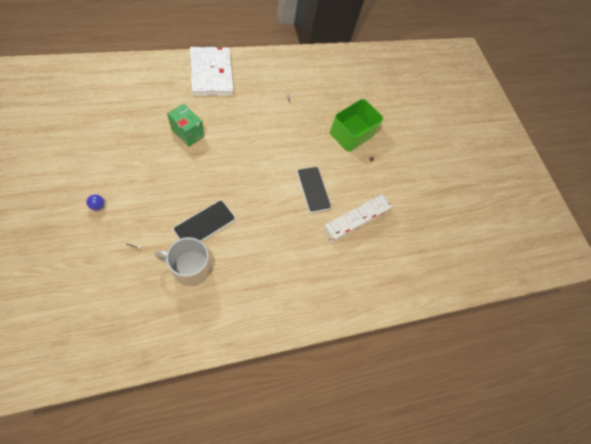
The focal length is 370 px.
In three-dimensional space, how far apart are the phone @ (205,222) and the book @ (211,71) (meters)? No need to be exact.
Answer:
0.51 meters.
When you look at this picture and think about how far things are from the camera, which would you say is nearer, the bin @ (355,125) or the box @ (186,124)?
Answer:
The box.
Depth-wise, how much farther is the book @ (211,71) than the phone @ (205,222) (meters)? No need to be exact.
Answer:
0.19 meters.
